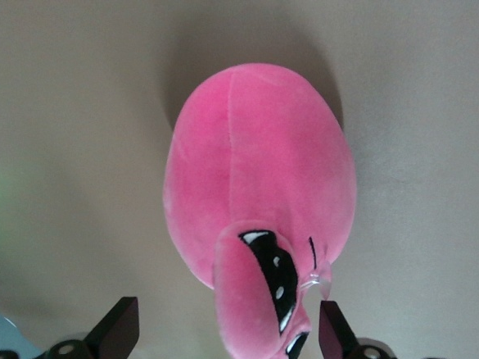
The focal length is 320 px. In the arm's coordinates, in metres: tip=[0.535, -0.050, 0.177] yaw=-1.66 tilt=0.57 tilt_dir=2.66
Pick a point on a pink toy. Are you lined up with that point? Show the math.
Pink toy: at (259, 196)
Where the gripper would land: (278, 166)
Error right in the picture ~ 0.008 m (measured in the arm's xy plane; from this camera angle, the point appears left of the landing spot)
Error up in the picture ~ 0.054 m (measured in the arm's xy plane; from this camera angle, the point appears below the landing spot)
Picture right, in the arm's axes = (cos(yaw), sin(yaw)) = (cos(-1.66), sin(-1.66)) = (-0.089, -0.996)
Picture up, in the arm's axes = (-sin(yaw), cos(yaw)) = (0.996, -0.089)
Move = error right * picture right + error up * picture up = 0.008 * (-0.089, -0.996) + 0.054 * (0.996, -0.089) = (0.053, -0.013) m
New position = tip + move = (0.535, -0.050) + (0.053, -0.013) = (0.588, -0.063) m
Length of the move = sqrt(0.053**2 + (-0.013)**2) = 0.055 m
Lined up (within 0.02 m)? 0.055 >= 0.02, so no
